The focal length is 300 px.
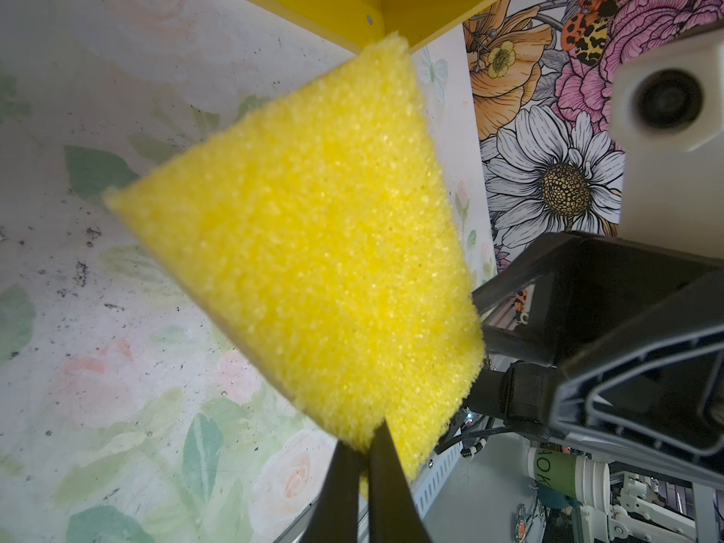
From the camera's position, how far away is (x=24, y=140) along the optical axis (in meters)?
0.153

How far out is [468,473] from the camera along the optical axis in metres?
0.491

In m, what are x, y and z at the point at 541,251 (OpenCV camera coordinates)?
(0.086, -0.009, 0.144)

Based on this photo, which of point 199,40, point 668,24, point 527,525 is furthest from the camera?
point 527,525

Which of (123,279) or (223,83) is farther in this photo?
(223,83)

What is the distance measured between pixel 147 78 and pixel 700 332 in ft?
0.950

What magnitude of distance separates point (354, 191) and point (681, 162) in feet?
0.457

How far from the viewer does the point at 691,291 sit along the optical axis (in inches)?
3.87

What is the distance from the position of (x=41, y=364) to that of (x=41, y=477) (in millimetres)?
51

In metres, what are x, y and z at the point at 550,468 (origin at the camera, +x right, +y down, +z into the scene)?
(0.422, 0.409, 0.688)

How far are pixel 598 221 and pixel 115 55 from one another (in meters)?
0.733

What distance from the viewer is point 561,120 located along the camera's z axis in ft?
1.918

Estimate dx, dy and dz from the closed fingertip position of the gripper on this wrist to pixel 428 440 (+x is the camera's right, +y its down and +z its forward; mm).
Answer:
(23, 7, 13)

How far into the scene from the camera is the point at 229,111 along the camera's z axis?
231 mm

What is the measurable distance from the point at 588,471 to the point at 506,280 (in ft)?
2.459

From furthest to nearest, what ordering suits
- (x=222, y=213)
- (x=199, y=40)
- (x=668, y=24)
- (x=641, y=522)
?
(x=641, y=522), (x=668, y=24), (x=199, y=40), (x=222, y=213)

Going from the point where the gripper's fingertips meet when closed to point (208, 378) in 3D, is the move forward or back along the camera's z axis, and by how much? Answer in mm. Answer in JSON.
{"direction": "forward", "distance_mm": 118}

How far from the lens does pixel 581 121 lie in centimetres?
56.6

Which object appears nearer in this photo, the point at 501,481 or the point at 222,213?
the point at 222,213

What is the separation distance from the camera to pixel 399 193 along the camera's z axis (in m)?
0.076

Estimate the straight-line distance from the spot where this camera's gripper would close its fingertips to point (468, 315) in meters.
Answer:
0.055

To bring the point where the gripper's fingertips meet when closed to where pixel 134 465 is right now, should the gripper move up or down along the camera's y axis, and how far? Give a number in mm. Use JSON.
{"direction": "down", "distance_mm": 57}

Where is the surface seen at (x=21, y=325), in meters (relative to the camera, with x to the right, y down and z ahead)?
(-0.165, 0.024, 0.151)

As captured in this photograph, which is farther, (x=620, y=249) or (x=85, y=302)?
(x=85, y=302)

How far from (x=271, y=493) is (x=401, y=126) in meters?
0.272

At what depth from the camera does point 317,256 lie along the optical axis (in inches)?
2.46

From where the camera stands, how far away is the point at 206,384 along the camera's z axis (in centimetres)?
21.2
